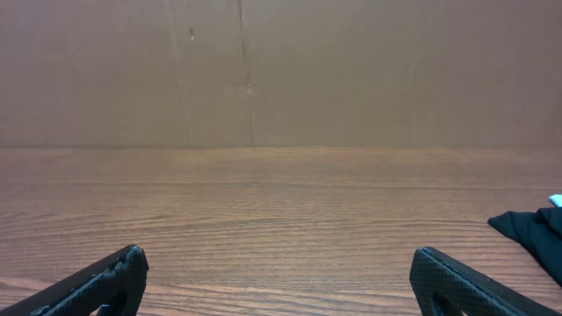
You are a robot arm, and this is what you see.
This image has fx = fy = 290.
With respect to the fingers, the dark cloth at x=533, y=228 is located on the right.
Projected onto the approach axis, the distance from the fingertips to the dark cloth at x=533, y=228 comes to 20.2 cm.
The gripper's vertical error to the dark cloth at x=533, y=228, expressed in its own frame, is 14.7 cm down.
